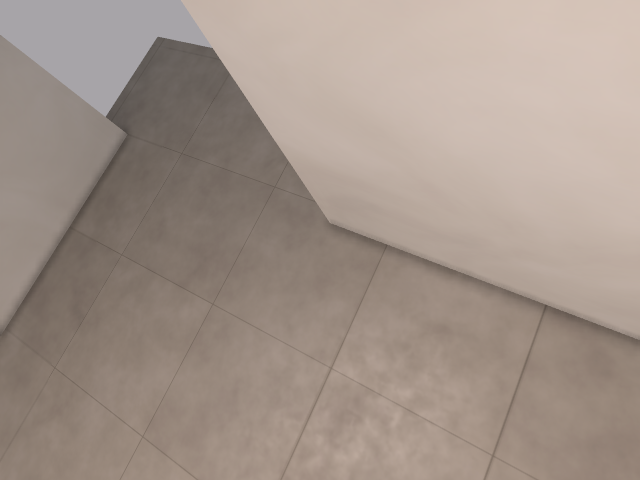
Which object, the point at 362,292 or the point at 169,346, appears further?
the point at 169,346

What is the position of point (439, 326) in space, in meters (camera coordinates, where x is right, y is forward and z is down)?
(0.330, 1.036, 0.239)

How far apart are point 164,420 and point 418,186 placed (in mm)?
1047

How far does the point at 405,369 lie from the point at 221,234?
751 millimetres

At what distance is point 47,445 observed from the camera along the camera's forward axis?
1.239 meters

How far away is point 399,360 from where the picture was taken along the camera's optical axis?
1.035m

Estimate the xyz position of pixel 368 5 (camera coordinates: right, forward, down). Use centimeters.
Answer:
(4.7, 36.0, -22.5)

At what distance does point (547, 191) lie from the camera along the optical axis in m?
0.509

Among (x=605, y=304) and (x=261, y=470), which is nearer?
(x=605, y=304)

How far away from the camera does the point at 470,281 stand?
1051 millimetres

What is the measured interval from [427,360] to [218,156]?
1028 millimetres

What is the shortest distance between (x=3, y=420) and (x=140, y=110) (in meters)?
1.282

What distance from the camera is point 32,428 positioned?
127.5 centimetres

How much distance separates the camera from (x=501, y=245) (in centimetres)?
75.3

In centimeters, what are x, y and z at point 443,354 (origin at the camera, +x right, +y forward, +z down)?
(33.3, 101.1, 30.9)

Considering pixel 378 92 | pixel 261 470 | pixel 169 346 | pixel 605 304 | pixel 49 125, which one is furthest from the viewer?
pixel 49 125

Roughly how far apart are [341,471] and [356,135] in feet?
2.843

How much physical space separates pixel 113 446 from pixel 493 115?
138.0cm

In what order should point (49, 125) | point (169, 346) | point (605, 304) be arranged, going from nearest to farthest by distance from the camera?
point (605, 304)
point (169, 346)
point (49, 125)

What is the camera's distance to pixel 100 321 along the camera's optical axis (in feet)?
4.395

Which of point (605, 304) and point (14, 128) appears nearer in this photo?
point (605, 304)

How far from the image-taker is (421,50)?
38.1cm

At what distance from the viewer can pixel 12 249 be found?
1.370 metres
